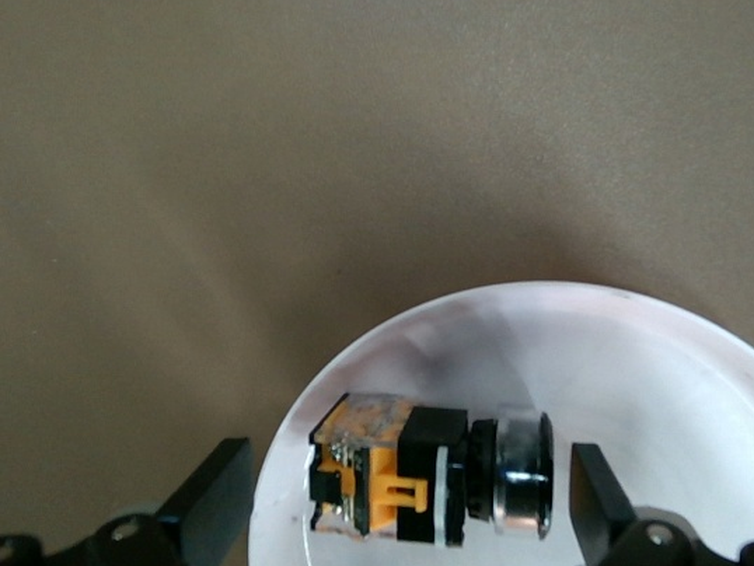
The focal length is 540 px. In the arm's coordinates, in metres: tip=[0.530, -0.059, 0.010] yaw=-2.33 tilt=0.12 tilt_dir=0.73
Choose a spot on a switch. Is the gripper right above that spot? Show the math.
Switch: pixel (419, 489)
Going straight down, the gripper lands at: (416, 456)
Error right in the image ≈ 0.005 m
Error up in the image ≈ 0.002 m
Image right, in the arm's axes = (cos(yaw), sin(yaw)) = (cos(-2.33), sin(-2.33)) = (-0.688, -0.725)
Image up, in the arm's axes = (-sin(yaw), cos(yaw)) = (0.725, -0.688)
Move = error right × image right + error up × image up = 0.005 × (-0.688, -0.725) + 0.002 × (0.725, -0.688) = (-0.002, -0.005) m
Goal = tip + move = (0.530, -0.059) + (-0.002, -0.005) = (0.528, -0.064) m
Length of the move = √((-0.002)² + (-0.005)²) = 0.005 m
Lined up (within 0.02 m)? 0.005 < 0.02, so yes
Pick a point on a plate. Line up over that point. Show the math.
Plate: pixel (672, 384)
Going straight down, the gripper lands at: (416, 456)
Error right in the image ≈ 0.076 m
Error up in the image ≈ 0.021 m
Image right, in the arm's axes = (cos(yaw), sin(yaw)) = (cos(-2.33), sin(-2.33)) = (-0.688, -0.725)
Image up, in the arm's axes = (-sin(yaw), cos(yaw)) = (0.725, -0.688)
Move = error right × image right + error up × image up = 0.076 × (-0.688, -0.725) + 0.021 × (0.725, -0.688) = (-0.037, -0.070) m
Goal = tip + move = (0.530, -0.059) + (-0.037, -0.070) = (0.493, -0.129) m
Length of the move = √((-0.037)² + (-0.070)²) = 0.079 m
Lined up already (within 0.02 m)? 0.079 ≥ 0.02, so no
